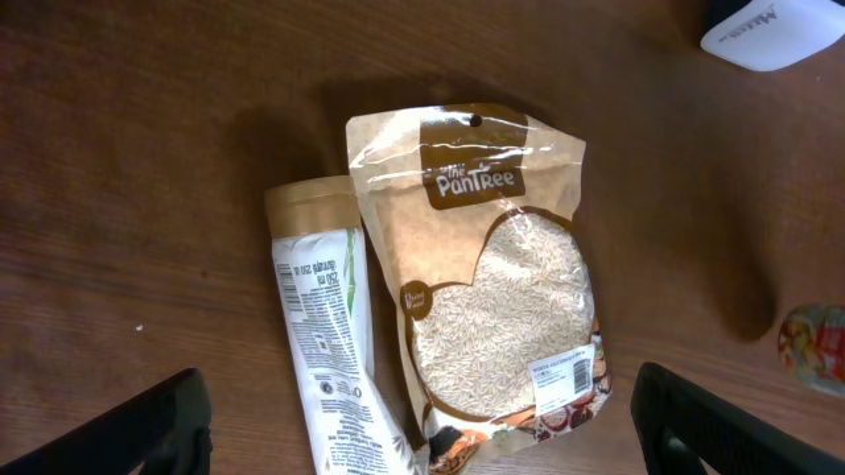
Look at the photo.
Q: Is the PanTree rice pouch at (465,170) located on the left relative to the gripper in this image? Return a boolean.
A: false
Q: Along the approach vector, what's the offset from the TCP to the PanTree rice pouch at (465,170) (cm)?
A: 19.3 cm
